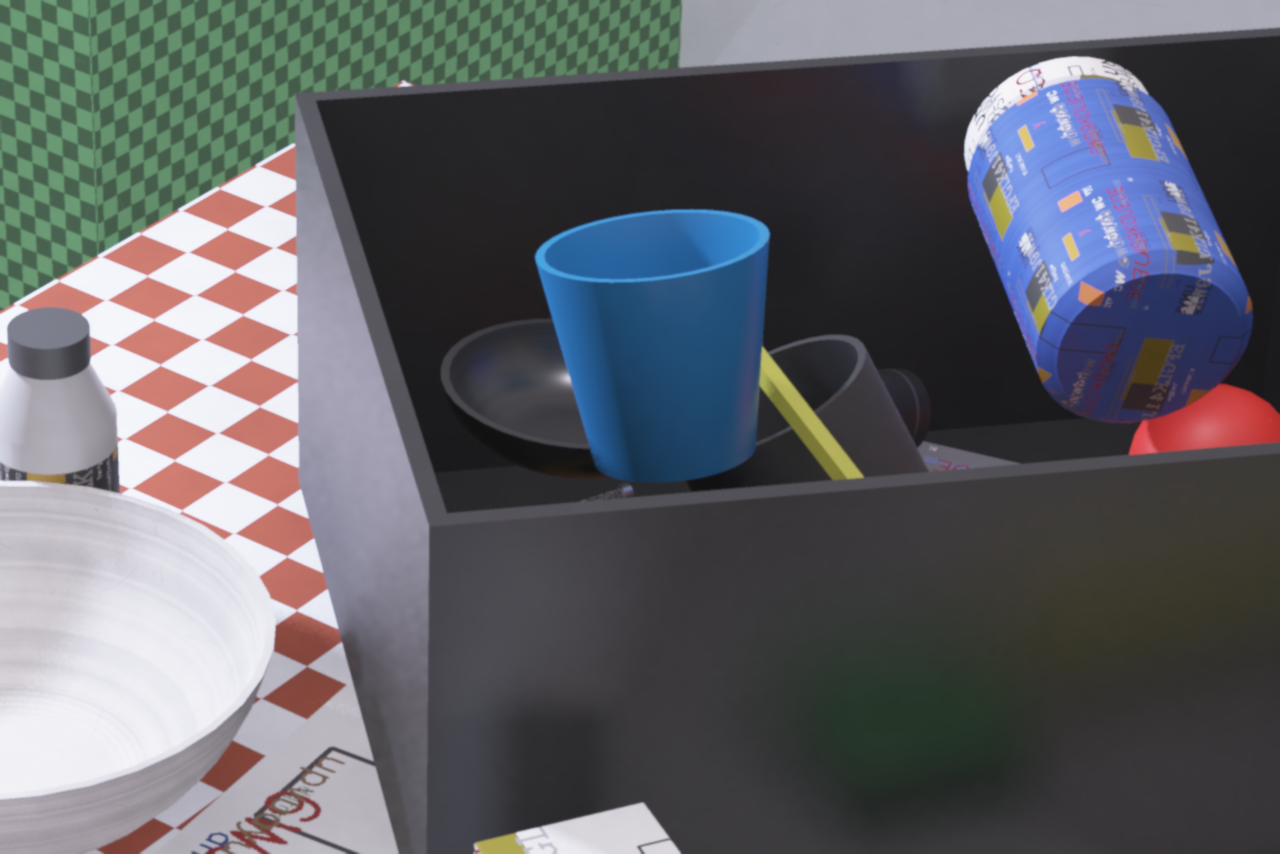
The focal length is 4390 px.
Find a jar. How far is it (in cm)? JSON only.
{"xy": [1104, 242], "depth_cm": 155.6}
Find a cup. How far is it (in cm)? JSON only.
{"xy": [662, 338], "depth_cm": 145.4}
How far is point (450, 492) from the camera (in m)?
1.708
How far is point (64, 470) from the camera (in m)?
1.586
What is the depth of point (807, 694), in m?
1.444
